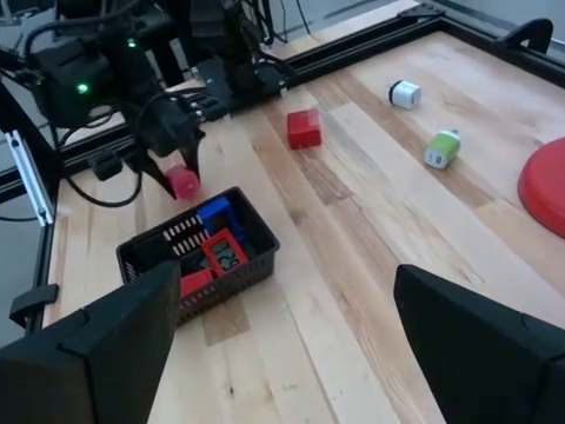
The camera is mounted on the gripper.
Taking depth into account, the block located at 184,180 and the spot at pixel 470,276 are 348mm apart.
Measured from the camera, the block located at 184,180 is 501mm away.
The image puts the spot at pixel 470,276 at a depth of 372mm.
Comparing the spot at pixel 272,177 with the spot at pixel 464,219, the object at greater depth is the spot at pixel 272,177.
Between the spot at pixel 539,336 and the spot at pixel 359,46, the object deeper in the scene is the spot at pixel 359,46.
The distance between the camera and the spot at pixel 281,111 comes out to 631mm.
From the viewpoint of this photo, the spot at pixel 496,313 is 77mm away.
